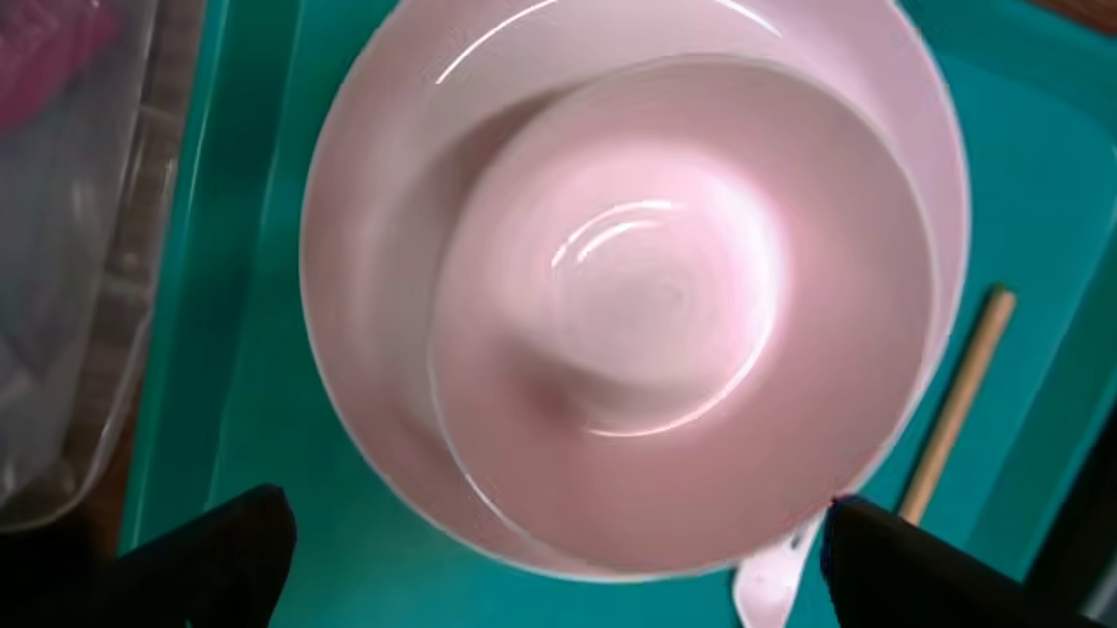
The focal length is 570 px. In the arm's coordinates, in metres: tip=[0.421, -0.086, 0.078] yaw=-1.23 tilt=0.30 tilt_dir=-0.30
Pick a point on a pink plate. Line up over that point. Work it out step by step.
Pink plate: at (376, 262)
Where the gripper would land: (512, 383)
Offset right in the picture ~ -0.036 m
Offset up in the picture ~ 0.034 m
Picture right, in the arm's axes = (cos(yaw), sin(yaw)) = (cos(-1.23), sin(-1.23)) = (0.334, -0.942)
Picture up, in the arm's axes = (-sin(yaw), cos(yaw)) = (0.942, 0.334)
Move = offset right * picture right + offset up * picture up = -0.036 * (0.334, -0.942) + 0.034 * (0.942, 0.334) = (0.020, 0.045) m
New position = tip + move = (0.421, -0.086) + (0.020, 0.045) = (0.441, -0.041) m
Distance to move = sqrt(0.020**2 + 0.045**2) = 0.049 m
Already lined up (within 0.02 m)? 0.049 >= 0.02, so no
